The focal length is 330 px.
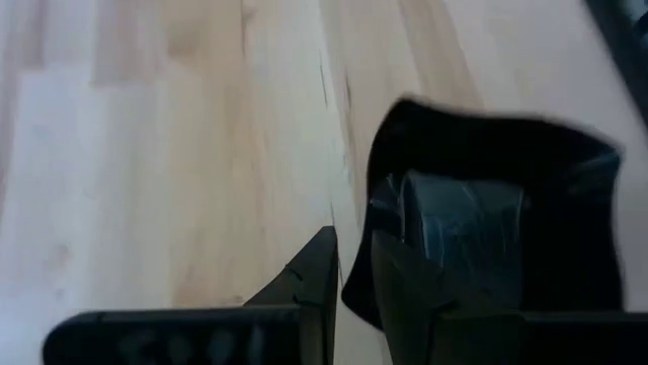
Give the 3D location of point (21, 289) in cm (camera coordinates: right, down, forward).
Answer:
(-14.6, 5.0, 15.5)

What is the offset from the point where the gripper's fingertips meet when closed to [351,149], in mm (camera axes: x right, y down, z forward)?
(2, -37, 55)

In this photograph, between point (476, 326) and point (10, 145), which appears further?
point (10, 145)

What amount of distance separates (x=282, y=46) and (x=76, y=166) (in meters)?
0.129

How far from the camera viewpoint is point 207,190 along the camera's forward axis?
163mm

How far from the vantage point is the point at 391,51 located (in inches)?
7.07

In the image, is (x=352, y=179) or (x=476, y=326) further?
(x=352, y=179)

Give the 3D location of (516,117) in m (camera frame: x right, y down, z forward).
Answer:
(0.096, -0.034, 0.164)

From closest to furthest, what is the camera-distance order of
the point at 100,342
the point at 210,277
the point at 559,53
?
the point at 100,342 → the point at 210,277 → the point at 559,53

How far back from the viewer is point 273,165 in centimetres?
16.5

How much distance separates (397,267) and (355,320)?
7.7cm

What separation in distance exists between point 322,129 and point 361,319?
9.3 centimetres

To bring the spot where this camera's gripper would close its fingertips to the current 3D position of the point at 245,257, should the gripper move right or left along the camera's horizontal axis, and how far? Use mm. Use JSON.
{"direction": "left", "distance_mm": 48}

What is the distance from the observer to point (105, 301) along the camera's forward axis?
0.496 feet

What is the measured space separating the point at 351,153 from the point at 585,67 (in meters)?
0.132

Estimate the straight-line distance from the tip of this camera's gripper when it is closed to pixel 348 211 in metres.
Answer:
0.047

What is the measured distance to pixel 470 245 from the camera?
143 mm

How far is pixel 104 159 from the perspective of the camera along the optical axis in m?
0.172

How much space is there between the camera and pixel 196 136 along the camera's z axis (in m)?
0.172

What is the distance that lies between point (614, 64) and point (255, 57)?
19.0cm

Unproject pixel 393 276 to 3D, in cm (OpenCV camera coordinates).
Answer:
(1.6, 2.2, 7.9)

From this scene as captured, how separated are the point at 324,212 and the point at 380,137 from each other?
0.047m

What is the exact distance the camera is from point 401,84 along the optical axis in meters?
0.173

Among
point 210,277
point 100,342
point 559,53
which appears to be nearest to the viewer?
point 100,342

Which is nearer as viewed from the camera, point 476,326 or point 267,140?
point 476,326

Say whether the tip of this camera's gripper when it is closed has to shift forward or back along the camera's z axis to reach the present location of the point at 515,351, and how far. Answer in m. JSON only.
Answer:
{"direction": "back", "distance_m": 0.072}

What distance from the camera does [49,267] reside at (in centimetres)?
15.7
